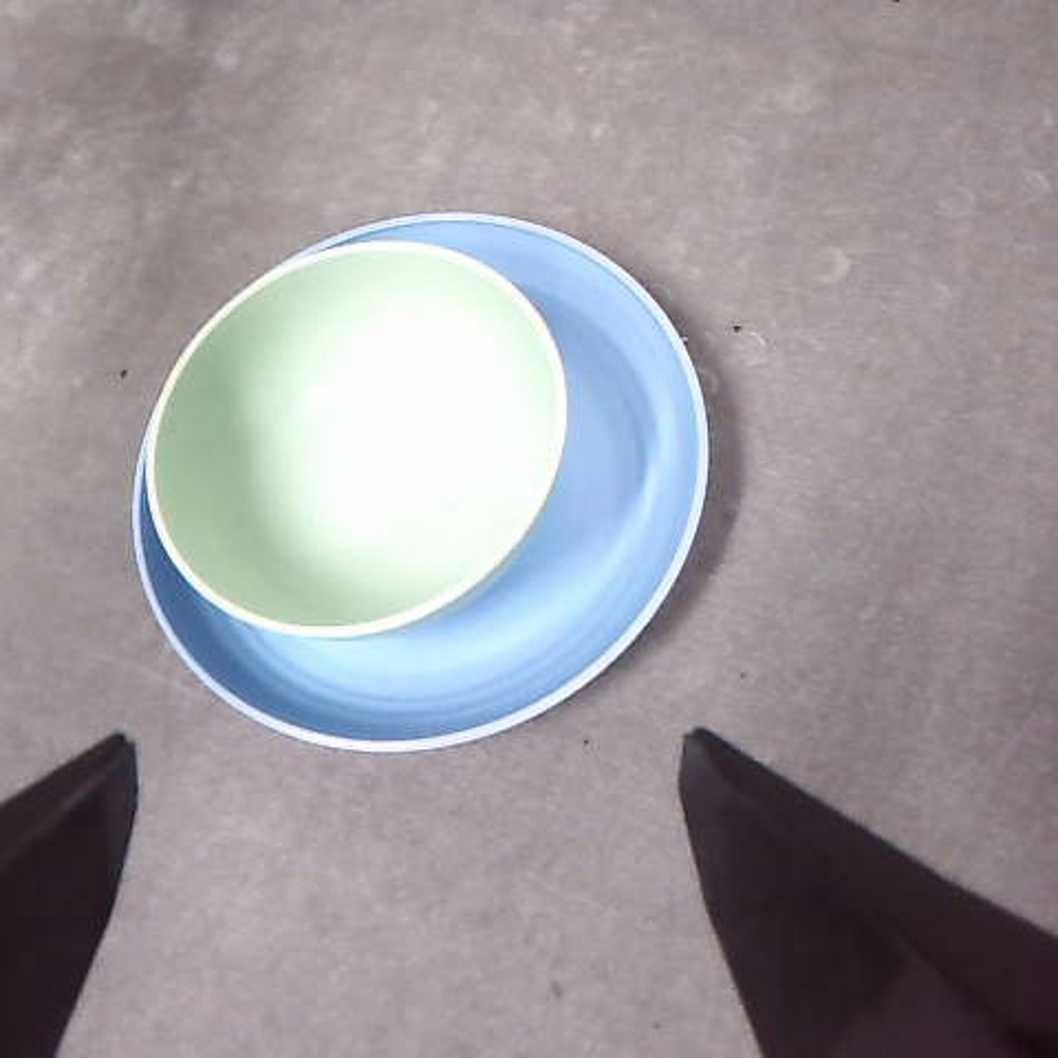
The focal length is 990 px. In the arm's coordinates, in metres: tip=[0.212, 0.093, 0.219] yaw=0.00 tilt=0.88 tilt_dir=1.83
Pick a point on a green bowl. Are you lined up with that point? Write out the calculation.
Green bowl: pixel (355, 441)
Where the gripper would land if lowered vertically: (603, 920)
Error right in the image ≈ -0.076 m
Error up in the image ≈ 0.167 m
Image right, in the arm's axes = (cos(yaw), sin(yaw)) = (cos(0.00), sin(0.00)) = (1.000, 0.000)
Image up, in the arm's axes = (-sin(yaw), cos(yaw)) = (0.000, 1.000)
Move = error right × image right + error up × image up = -0.076 × (1.000, 0.000) + 0.167 × (0.000, 1.000) = (-0.076, 0.167) m
Goal = tip + move = (0.212, 0.093) + (-0.076, 0.167) = (0.136, 0.260) m
Length of the move = √((-0.076)² + 0.167²) = 0.183 m
Lined up (within 0.02 m)? 0.183 ≥ 0.02, so no
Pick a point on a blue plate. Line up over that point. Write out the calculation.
Blue plate: pixel (488, 662)
Where the gripper would land if lowered vertically: (603, 920)
Error right in the image ≈ -0.029 m
Error up in the image ≈ 0.078 m
Image right, in the arm's axes = (cos(yaw), sin(yaw)) = (cos(0.00), sin(0.00)) = (1.000, 0.000)
Image up, in the arm's axes = (-sin(yaw), cos(yaw)) = (0.000, 1.000)
Move = error right × image right + error up × image up = -0.029 × (1.000, 0.000) + 0.078 × (0.000, 1.000) = (-0.029, 0.078) m
Goal = tip + move = (0.212, 0.093) + (-0.029, 0.078) = (0.183, 0.171) m
Length of the move = √((-0.029)² + 0.078²) = 0.083 m
Lined up already (within 0.02 m)? 0.083 ≥ 0.02, so no
